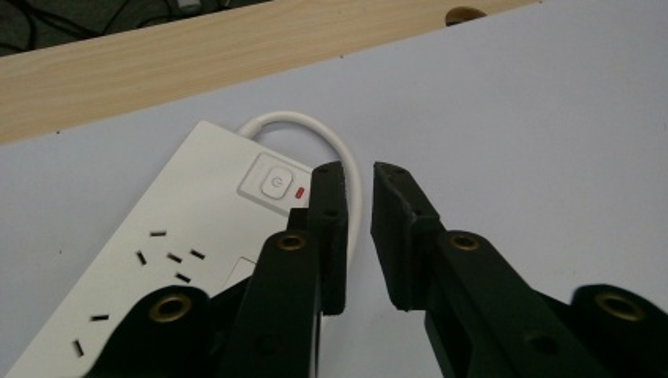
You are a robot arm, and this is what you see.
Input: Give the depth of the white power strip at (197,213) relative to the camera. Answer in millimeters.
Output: roughly 178 mm
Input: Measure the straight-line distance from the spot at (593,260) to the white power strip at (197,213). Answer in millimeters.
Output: roughly 242 mm
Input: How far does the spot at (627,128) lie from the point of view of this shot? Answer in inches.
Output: roughly 10.5 in
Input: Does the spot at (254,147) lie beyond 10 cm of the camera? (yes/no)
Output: yes
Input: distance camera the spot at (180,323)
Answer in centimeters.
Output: roughly 5.9 cm
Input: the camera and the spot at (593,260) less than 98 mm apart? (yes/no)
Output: no
